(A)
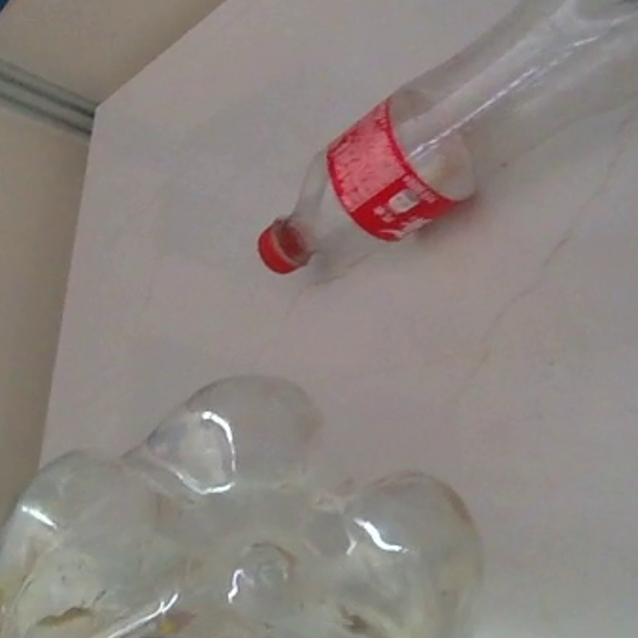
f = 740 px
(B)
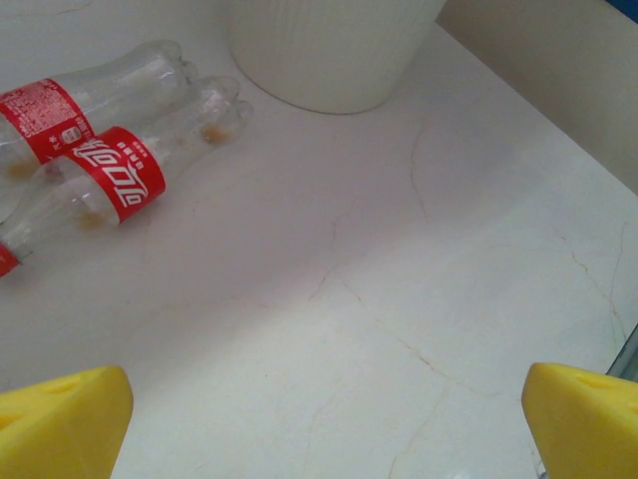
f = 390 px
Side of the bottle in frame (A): right.
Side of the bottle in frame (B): left.
